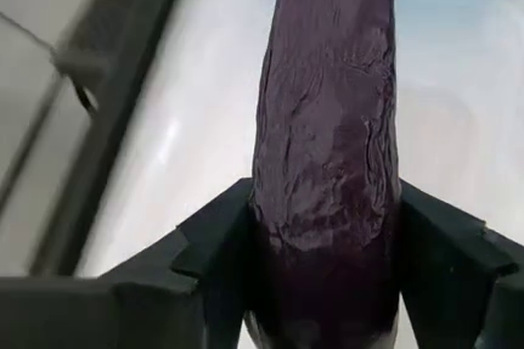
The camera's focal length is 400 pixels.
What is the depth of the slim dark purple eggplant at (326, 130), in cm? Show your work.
Actual size ≈ 2.9 cm
Edge pixels: (257, 129), (395, 131)
Size in pixels = √((395 - 257)² + (131 - 129)²) = 138 px
Depth = focal length · actual size / size in pixels = 400 · 2.9 / 138 = 8.4 cm
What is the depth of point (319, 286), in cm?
7.6
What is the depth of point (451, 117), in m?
0.209
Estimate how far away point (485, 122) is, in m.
0.203
